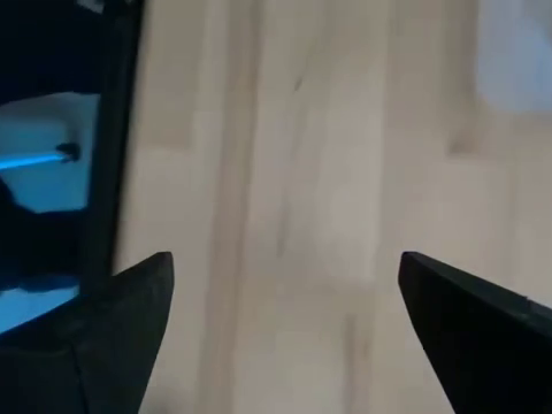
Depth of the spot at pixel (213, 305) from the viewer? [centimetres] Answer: 26.7 centimetres
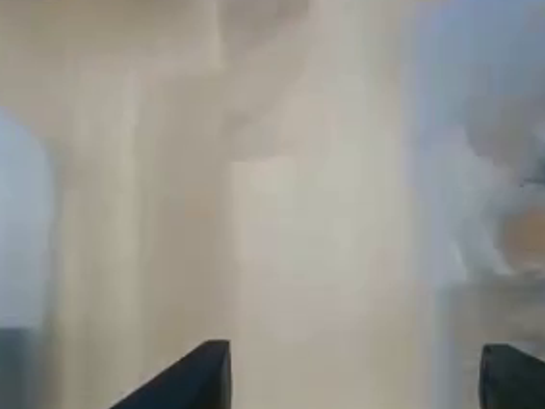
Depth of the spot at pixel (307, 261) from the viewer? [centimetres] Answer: 28.8 centimetres
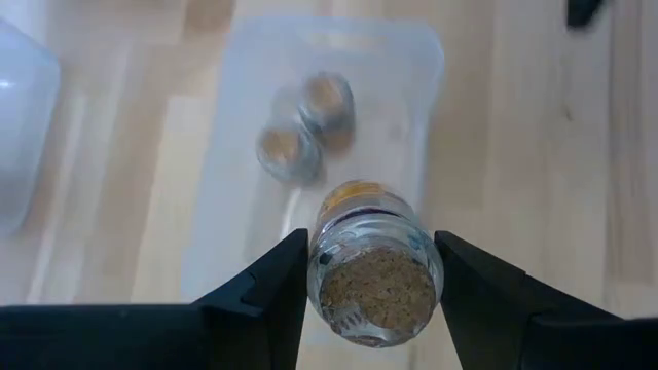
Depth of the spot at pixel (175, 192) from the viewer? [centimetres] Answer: 29.0 centimetres
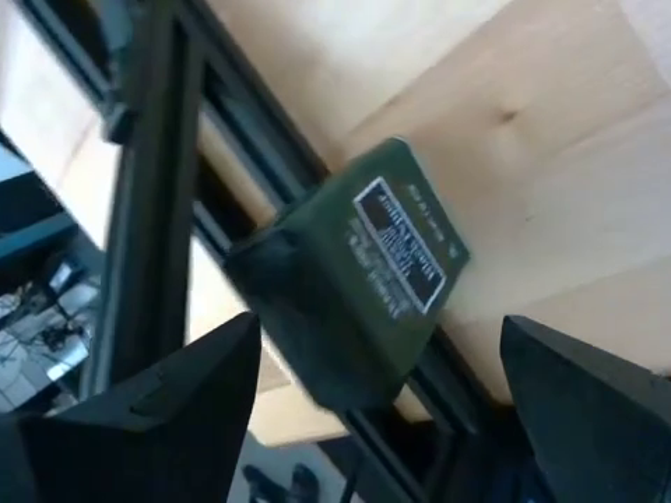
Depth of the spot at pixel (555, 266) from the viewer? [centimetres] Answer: 16.8 centimetres
